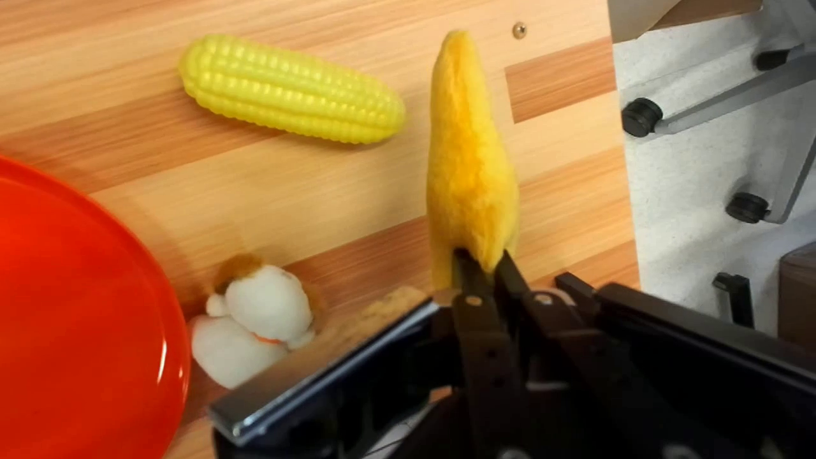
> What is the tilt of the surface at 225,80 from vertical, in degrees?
83
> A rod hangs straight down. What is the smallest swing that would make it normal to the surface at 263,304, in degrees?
10
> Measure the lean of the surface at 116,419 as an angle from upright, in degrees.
76
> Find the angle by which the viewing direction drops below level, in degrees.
68
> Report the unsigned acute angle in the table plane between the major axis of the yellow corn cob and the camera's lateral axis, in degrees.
14
